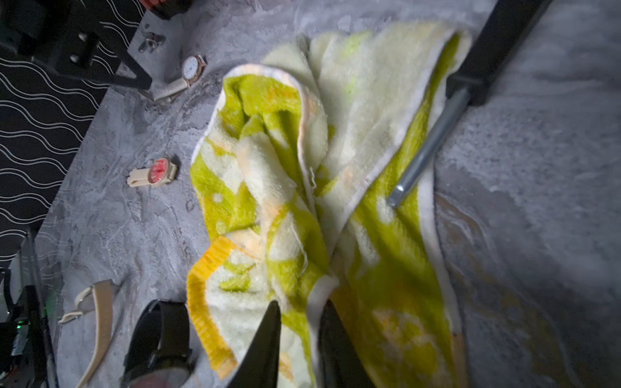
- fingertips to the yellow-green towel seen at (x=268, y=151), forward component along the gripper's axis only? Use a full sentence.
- In the gripper's forward direction, the gap from the tips to the yellow-green towel seen at (x=268, y=151) measures 7.3 cm.
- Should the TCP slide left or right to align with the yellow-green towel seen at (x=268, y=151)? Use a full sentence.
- Measured against the claw, the yellow-green towel seen at (x=268, y=151) lies left.
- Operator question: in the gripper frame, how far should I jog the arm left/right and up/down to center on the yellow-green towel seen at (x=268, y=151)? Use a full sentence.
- Aligning the claw with the yellow-green towel seen at (x=268, y=151) in the end effector's frame takes 2.2 cm to the left and 4.6 cm up.
